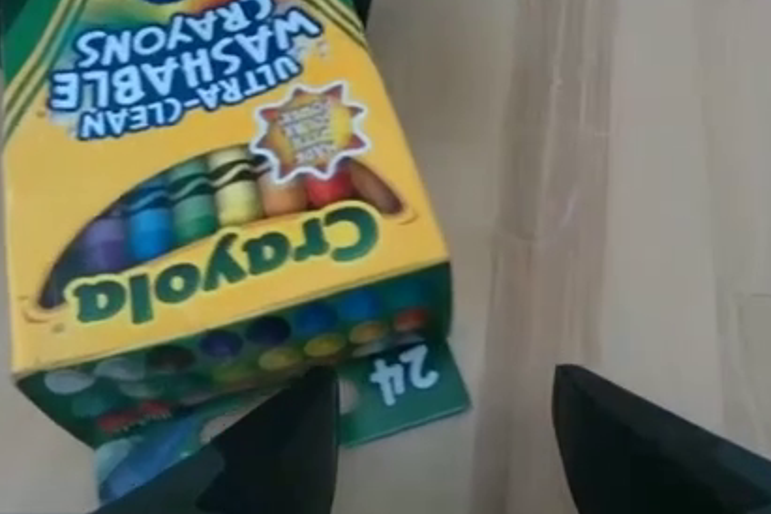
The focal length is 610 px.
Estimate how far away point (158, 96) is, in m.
0.115
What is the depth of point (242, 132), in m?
0.111
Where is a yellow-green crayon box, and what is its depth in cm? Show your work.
Location: (229, 257)
Endpoints: (6, 222), (390, 103)
Apparent size = sqrt((390 - 6)**2 + (222 - 103)**2) = 402 px
Physical size ~ 7.0 cm
Depth = focal length * physical size / apparent size = 610 * 7.0 / 402 = 10.6 cm
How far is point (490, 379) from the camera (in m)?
0.117
